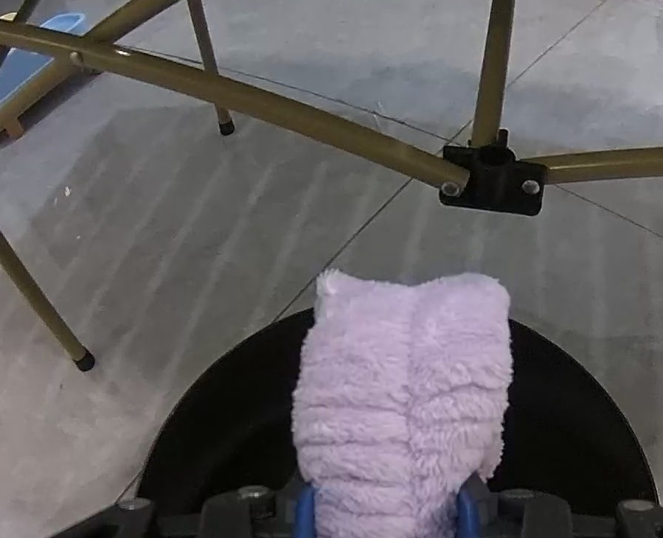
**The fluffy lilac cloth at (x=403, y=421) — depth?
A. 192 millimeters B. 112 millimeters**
B

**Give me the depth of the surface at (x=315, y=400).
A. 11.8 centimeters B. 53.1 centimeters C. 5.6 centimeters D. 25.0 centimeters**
A

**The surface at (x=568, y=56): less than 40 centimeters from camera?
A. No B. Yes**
A

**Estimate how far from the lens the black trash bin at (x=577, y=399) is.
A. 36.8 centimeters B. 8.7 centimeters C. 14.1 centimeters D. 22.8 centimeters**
D

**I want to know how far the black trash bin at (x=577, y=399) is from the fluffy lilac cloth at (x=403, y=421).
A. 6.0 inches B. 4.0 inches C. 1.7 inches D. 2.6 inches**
A

